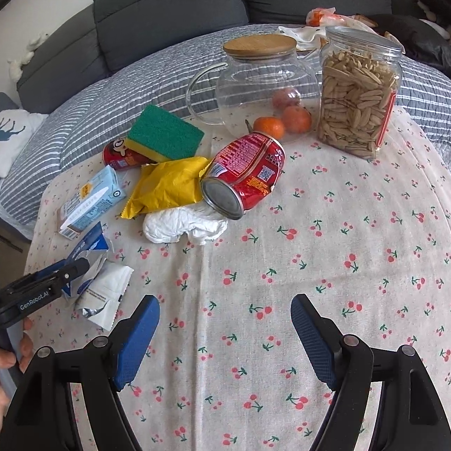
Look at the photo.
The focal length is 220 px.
Prompt: What depth does the camera see the crumpled white tissue at?
Response: 20.9 centimeters.

Prompt: Checking: how far is the red can from my camera right now?
Response: Around 20.4 centimeters.

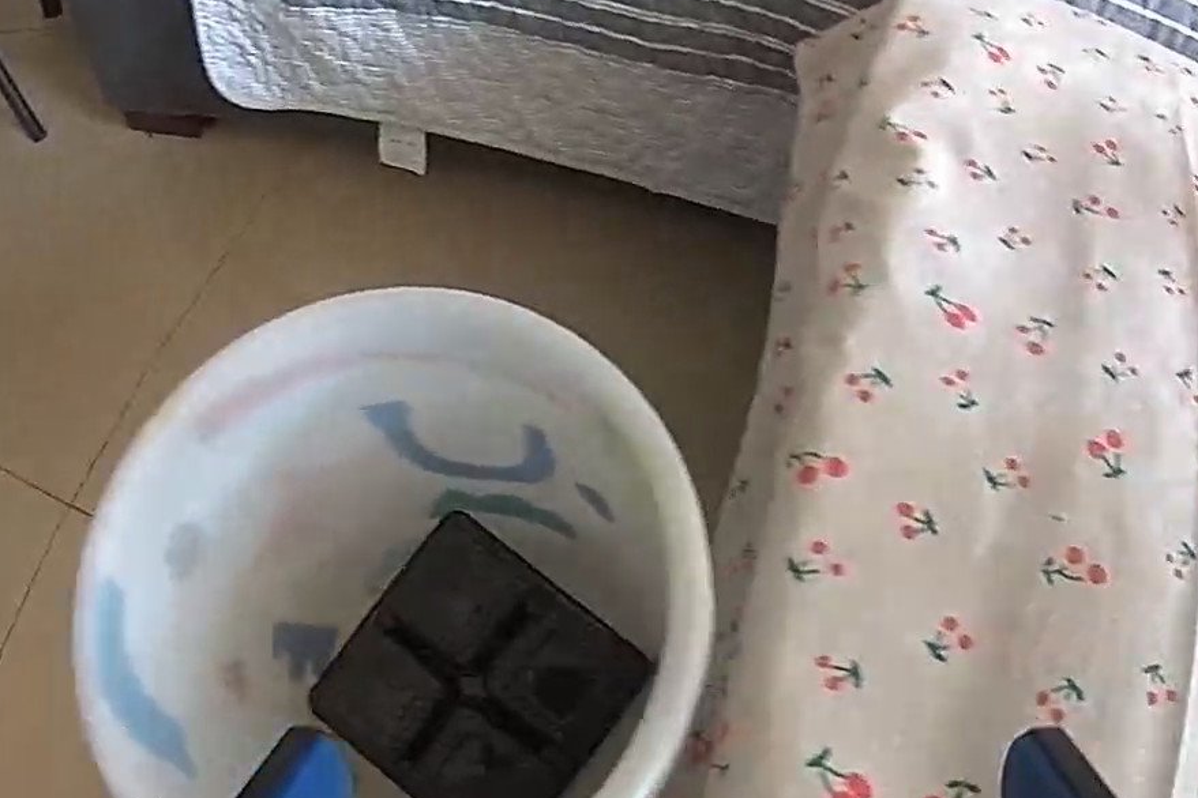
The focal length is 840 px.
Prompt: What depth does the camera see the white trash bin at?
Response: 22.0 centimeters.

Prompt: Checking: how far is the black plastic tray from my camera right now?
Response: Around 30.6 centimeters.

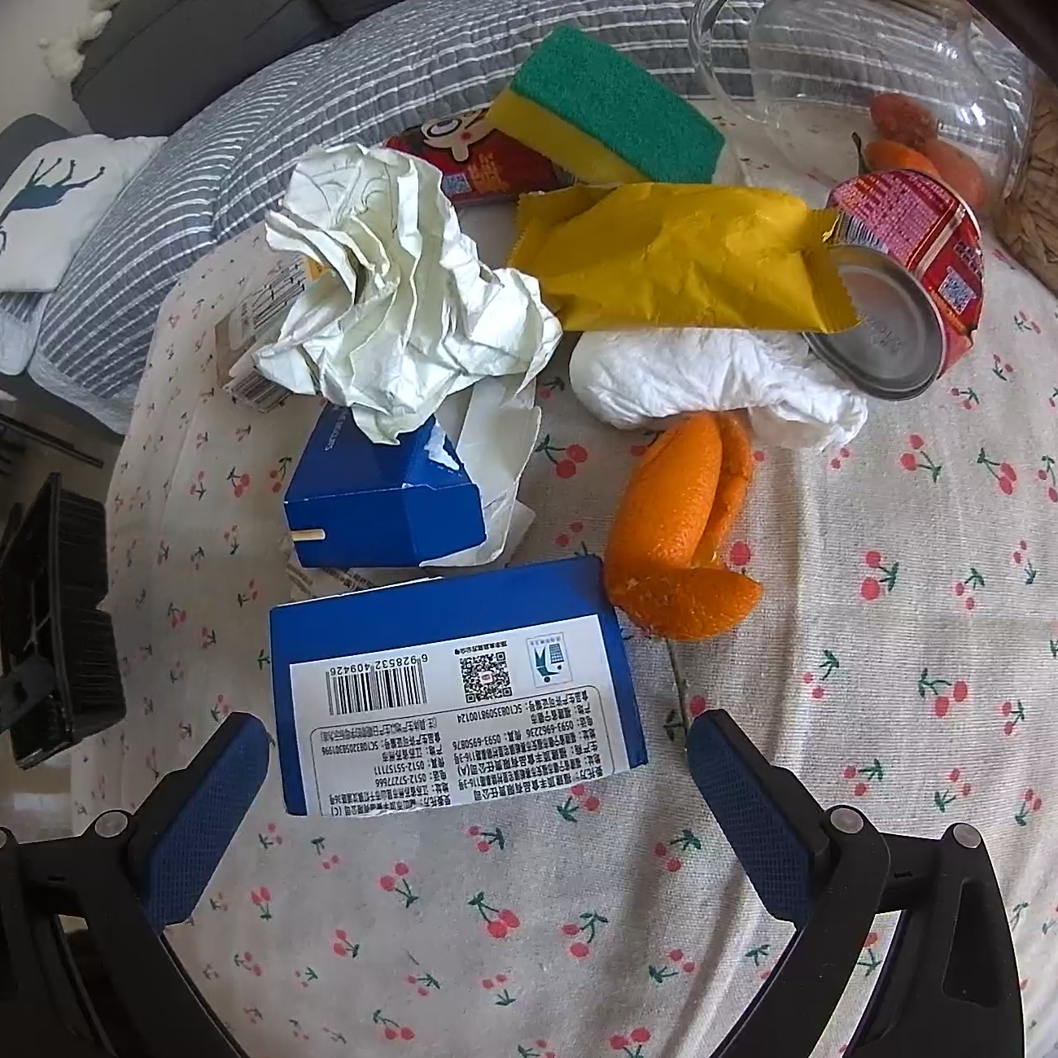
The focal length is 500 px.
Prompt: What depth does the camera see the blue box at?
Response: 11.9 centimeters.

